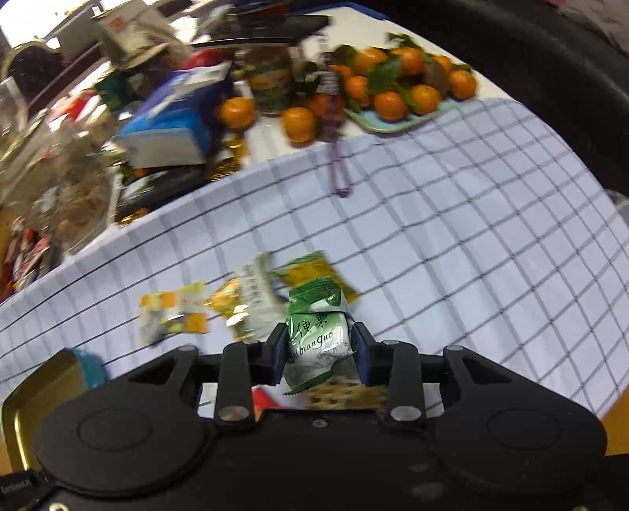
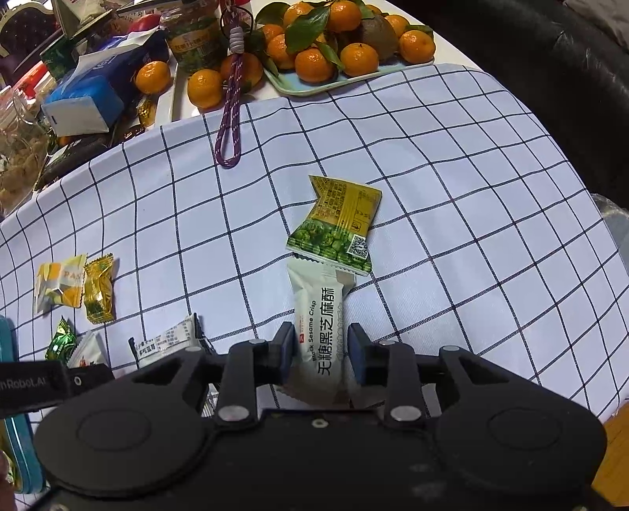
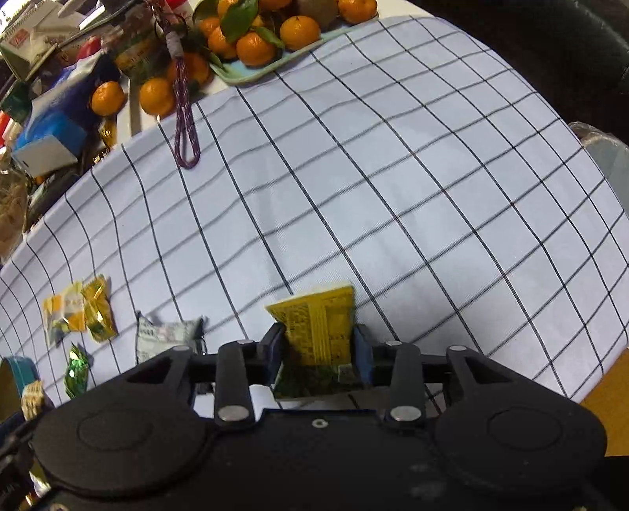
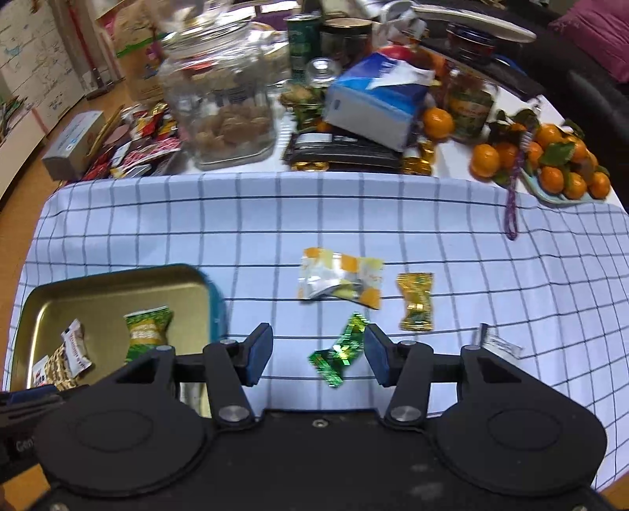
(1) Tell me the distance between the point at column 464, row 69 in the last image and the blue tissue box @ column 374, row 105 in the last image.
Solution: Straight line: 14 cm.
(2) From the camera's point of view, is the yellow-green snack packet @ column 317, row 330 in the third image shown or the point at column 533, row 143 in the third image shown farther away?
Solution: I'd go with the point at column 533, row 143 in the third image shown.
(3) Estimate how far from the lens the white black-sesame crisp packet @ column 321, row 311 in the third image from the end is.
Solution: That's 14 cm.
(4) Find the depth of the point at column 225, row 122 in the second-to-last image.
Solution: Roughly 23 cm from the viewpoint.
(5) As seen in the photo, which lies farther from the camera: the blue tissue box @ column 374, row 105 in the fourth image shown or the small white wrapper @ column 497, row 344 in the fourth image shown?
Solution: I think the blue tissue box.
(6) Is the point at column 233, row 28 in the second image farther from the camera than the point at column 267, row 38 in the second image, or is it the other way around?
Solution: The point at column 267, row 38 in the second image, by depth.
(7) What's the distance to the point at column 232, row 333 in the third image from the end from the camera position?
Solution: Maybe 17 cm.
